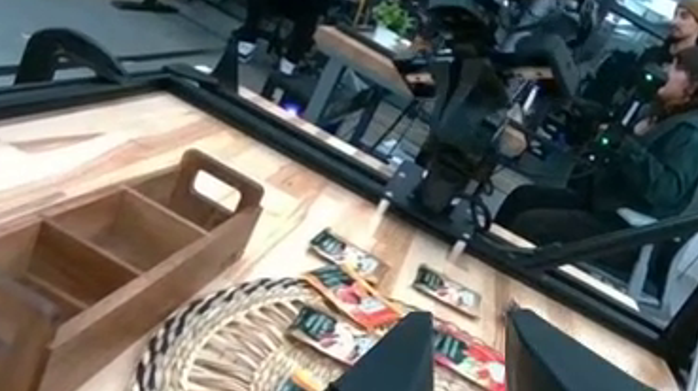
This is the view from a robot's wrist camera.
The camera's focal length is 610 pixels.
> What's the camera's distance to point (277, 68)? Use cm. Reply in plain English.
Looks like 359.8 cm.
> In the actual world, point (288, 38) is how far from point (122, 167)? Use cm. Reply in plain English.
Just about 322.9 cm.
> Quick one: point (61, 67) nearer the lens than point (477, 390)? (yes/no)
No
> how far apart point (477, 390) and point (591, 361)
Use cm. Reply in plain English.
Around 41.1 cm, point to point.
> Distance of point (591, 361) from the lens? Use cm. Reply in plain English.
Maybe 7.8 cm.
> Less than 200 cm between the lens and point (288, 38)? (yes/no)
No
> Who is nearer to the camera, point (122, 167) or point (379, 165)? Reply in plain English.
I'd say point (122, 167).
